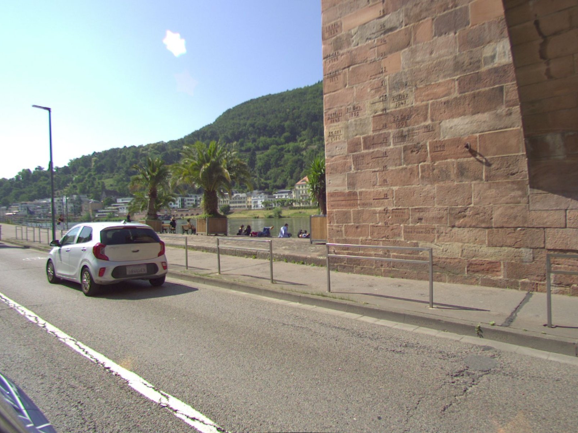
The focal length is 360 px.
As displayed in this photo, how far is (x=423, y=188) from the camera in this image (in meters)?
7.23

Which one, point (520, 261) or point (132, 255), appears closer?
point (520, 261)

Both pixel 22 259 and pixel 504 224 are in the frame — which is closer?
pixel 504 224

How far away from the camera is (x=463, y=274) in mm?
6760

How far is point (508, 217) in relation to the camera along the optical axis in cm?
623

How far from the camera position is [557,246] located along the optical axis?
18.9ft

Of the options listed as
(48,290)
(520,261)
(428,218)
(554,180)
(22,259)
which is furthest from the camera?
(22,259)

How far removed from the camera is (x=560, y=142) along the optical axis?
17.7ft

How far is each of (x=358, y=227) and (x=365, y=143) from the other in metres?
1.87

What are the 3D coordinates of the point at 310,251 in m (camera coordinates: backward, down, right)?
(-11.31, 1.08, 0.68)

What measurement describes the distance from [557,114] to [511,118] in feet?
3.04

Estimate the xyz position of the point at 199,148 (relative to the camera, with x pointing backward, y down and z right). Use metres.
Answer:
(-19.88, -3.62, -4.87)

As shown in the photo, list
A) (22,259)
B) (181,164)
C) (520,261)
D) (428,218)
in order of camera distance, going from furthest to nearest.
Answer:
(181,164) > (22,259) > (428,218) > (520,261)

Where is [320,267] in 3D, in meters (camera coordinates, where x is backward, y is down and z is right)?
(-9.48, 1.31, 0.83)

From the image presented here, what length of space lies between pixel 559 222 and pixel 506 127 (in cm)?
178

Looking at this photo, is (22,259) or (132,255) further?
(22,259)

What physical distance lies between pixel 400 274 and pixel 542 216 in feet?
9.25

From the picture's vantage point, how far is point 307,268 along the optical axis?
974 centimetres

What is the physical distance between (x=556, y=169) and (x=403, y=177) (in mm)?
2662

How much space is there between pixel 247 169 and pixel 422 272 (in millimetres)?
13873

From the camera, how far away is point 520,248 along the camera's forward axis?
20.0ft

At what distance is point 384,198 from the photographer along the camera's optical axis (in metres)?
7.83

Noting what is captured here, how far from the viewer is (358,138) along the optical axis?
26.9ft
